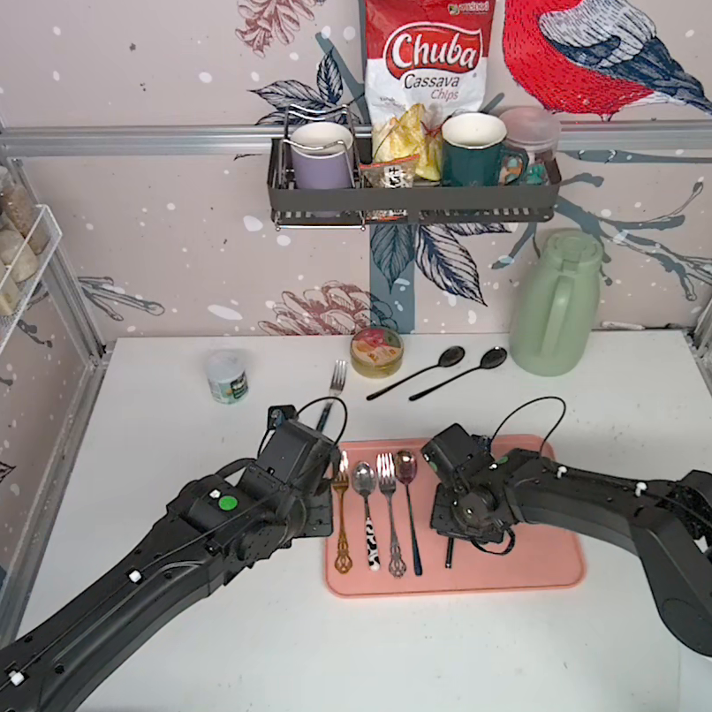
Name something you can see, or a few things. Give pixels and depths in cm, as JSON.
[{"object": "yellow round tin", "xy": [376, 352], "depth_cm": 117.0}, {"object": "black spoon near tin", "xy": [454, 354], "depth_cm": 120.3}, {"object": "green plastic jug", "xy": [550, 325], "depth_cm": 103.1}]
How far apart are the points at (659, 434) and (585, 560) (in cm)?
29.6
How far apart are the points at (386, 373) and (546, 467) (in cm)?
53.0
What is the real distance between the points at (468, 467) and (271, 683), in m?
0.39
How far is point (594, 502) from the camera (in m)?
0.59
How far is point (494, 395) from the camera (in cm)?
115.9
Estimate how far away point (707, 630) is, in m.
0.51
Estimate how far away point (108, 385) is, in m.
1.19
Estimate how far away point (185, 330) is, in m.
1.25
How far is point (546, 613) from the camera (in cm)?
89.5
